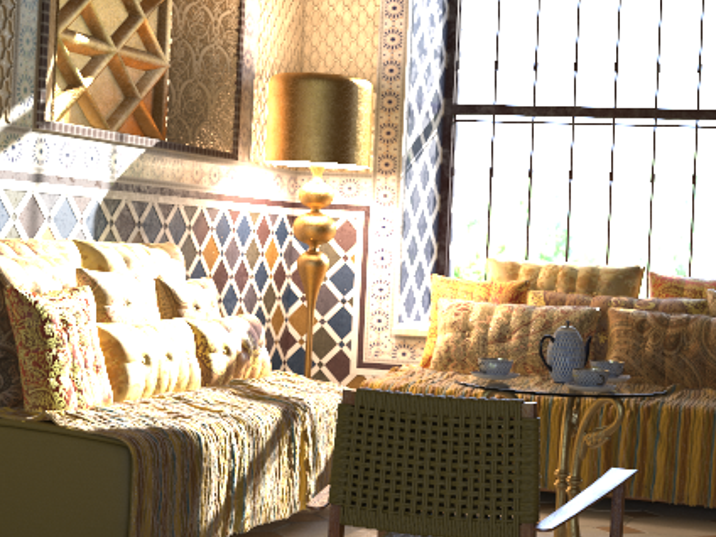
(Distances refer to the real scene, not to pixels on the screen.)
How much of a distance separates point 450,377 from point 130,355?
116 inches

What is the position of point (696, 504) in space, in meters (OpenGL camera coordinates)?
(2.11, -1.47, -9.19)

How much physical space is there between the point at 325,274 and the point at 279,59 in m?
1.71

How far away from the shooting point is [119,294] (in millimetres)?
8183

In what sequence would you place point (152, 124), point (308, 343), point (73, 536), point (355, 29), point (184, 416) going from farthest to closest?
point (355, 29)
point (308, 343)
point (152, 124)
point (184, 416)
point (73, 536)

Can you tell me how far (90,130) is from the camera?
347 inches

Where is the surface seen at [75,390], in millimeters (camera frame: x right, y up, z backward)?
(-1335, -582, -7318)

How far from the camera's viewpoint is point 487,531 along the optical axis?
14.4ft

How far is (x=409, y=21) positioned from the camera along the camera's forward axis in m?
11.3

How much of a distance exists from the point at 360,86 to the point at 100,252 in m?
2.62

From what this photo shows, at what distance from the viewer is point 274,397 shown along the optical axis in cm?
853

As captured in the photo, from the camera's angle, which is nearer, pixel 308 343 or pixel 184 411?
pixel 184 411

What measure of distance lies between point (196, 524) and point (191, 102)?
383cm

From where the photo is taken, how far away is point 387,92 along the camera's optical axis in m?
11.3

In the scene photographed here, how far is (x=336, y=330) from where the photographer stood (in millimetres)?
11489

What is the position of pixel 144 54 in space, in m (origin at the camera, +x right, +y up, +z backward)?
(-1.37, 1.39, -9.90)

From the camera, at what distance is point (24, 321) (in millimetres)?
7203

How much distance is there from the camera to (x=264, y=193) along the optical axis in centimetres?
1108

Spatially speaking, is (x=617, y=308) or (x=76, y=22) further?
(x=617, y=308)

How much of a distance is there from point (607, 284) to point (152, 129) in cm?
329

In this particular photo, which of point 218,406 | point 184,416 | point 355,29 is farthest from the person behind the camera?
point 355,29

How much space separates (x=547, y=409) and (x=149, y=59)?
344 centimetres

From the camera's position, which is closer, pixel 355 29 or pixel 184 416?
pixel 184 416
